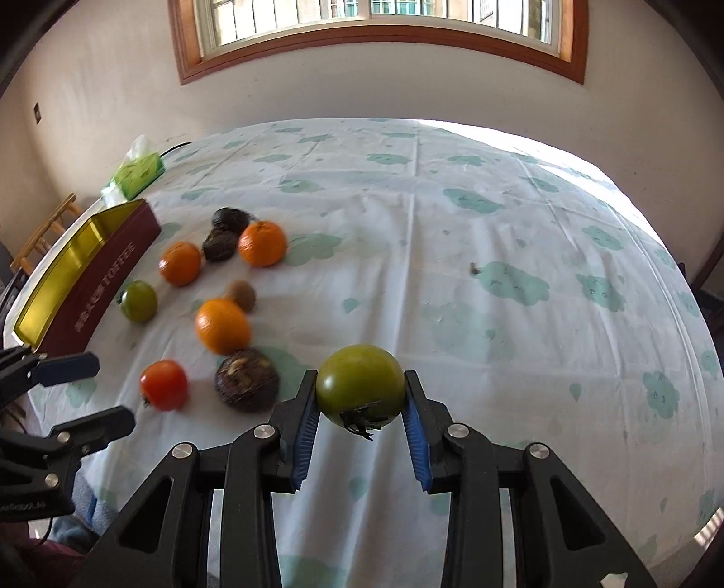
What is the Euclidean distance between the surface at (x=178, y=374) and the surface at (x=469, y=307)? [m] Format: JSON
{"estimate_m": 0.200}
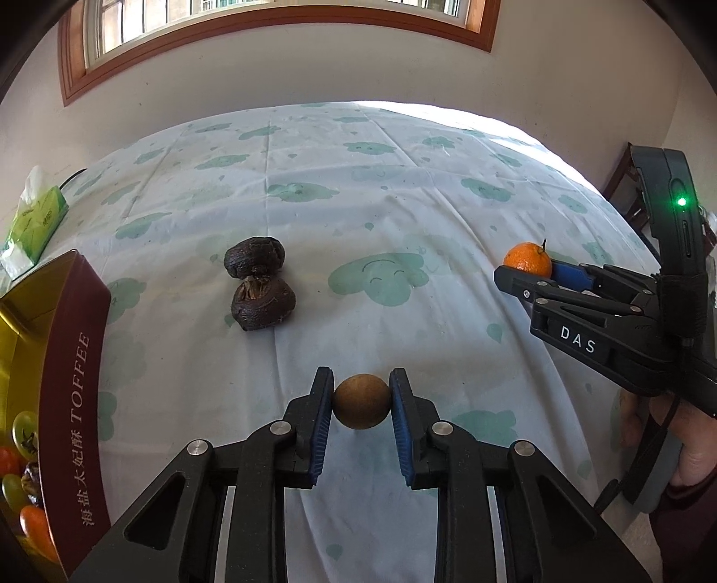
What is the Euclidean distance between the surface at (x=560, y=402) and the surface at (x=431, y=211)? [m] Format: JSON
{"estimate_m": 0.187}
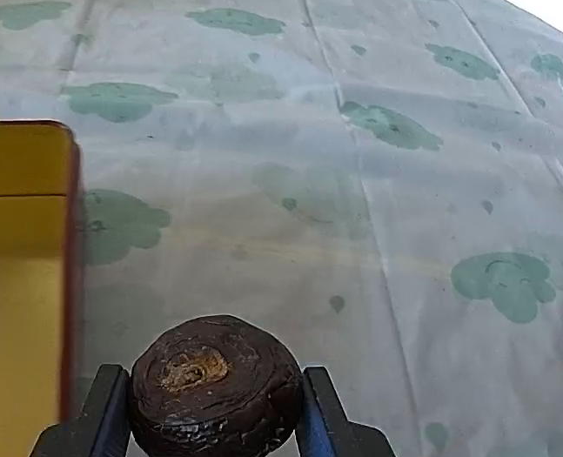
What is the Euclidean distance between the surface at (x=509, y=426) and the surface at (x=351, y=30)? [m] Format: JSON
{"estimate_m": 0.309}
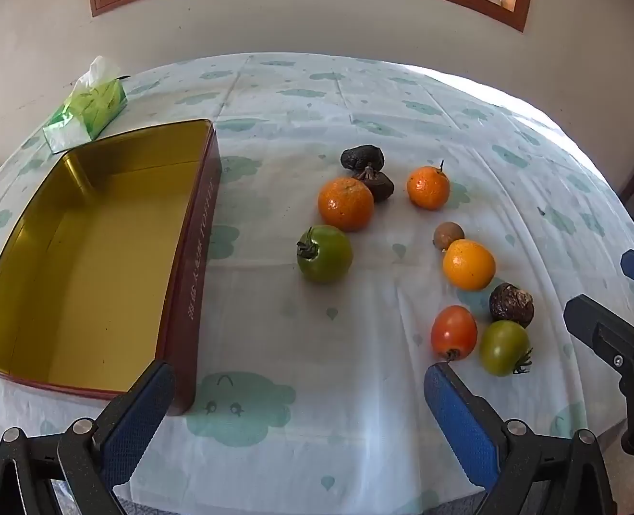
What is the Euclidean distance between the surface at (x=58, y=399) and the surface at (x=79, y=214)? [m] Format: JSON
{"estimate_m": 0.183}
